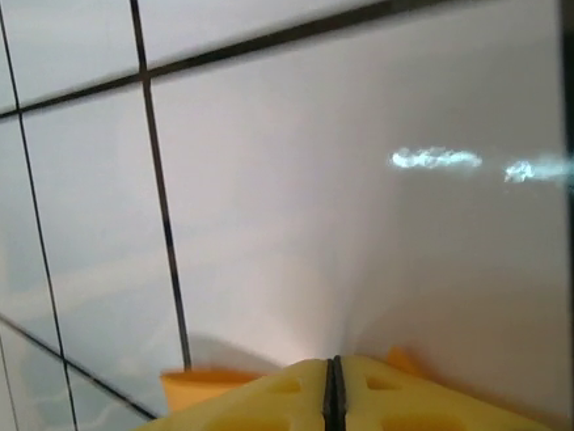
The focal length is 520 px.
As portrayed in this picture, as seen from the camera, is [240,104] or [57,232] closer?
[240,104]

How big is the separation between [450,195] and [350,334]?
0.034 meters

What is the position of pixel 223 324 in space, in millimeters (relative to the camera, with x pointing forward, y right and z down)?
(124, -15, 25)

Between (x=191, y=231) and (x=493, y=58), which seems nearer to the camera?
(x=493, y=58)

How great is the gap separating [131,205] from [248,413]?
0.290 ft

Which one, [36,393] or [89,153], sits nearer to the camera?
[89,153]

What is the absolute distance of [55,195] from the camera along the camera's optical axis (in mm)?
189

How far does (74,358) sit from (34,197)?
0.064 metres

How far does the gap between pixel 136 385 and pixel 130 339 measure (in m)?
0.016

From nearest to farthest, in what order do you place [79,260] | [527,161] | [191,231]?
[527,161]
[191,231]
[79,260]

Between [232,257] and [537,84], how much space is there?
0.243 ft

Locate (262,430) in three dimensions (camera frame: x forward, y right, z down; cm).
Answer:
(7.3, -0.3, 3.0)

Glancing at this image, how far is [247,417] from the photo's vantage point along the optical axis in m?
0.072

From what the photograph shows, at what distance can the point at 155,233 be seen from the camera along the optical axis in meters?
0.140

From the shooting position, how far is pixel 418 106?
0.074 m

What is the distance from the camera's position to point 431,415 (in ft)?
0.230

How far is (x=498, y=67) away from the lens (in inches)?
2.51

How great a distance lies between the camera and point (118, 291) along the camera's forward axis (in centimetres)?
16.5

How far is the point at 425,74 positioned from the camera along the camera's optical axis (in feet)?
0.235

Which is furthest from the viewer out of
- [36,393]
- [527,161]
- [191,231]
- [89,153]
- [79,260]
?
[36,393]

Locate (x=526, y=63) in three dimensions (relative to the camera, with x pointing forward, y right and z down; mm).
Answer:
(61, 30, -19)

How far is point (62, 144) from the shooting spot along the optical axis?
0.576 ft
